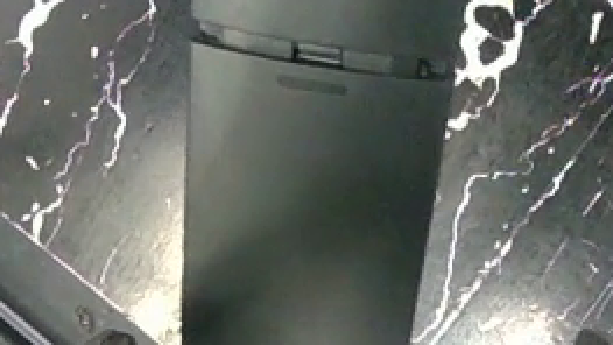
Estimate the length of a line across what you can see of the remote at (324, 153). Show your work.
True size ≈ 3.7 cm
Edge pixels: (188, 149), (439, 158)
Apparent size = √((439 - 188)² + (158 - 149)²) = 251 px
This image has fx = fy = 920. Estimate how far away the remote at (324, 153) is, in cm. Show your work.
Depth = focal length · true size / apparent size = 920 · 3.7 / 251 = 13.6 cm
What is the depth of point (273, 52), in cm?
12.5
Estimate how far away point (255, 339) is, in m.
0.14
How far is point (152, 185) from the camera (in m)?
0.37
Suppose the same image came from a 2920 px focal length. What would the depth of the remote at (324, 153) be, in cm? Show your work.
Depth = focal length · true size / apparent size = 2920 · 3.7 / 251 = 43.0 cm
